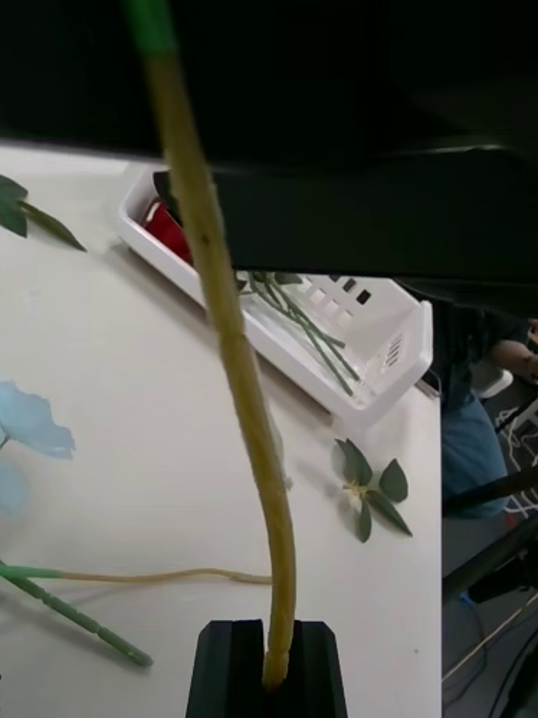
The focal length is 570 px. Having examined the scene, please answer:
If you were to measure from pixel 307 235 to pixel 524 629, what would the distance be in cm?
232.4

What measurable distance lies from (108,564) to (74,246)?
1.128 feet

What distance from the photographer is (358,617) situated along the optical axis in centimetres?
40.6

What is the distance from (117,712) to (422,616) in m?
0.278

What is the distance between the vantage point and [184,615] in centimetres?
32.0

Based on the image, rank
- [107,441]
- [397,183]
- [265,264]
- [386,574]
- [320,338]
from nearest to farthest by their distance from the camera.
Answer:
[397,183], [265,264], [107,441], [386,574], [320,338]

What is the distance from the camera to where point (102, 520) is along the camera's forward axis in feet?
1.097

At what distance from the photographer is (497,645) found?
187.3cm

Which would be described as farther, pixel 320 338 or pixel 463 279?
pixel 320 338

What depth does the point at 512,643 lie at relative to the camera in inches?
76.14

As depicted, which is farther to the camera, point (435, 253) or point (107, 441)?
point (107, 441)

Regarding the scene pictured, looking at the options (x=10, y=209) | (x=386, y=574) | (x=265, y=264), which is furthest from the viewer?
(x=10, y=209)

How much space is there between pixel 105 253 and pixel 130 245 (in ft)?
0.087

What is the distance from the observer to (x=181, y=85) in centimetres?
6.8

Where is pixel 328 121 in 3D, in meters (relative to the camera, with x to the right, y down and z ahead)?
(0.007, -0.030, 0.070)

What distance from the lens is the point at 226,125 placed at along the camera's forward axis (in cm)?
6.9

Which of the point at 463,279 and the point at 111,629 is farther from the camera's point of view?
the point at 111,629

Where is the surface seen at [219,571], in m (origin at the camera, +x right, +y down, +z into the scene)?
(-0.031, 0.135, 0.357)

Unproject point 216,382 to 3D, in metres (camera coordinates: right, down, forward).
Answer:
(-0.049, 0.021, 0.527)

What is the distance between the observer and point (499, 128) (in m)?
0.068

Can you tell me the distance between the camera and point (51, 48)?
66mm

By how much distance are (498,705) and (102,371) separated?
69.03 inches

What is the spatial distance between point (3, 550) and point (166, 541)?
0.325 feet
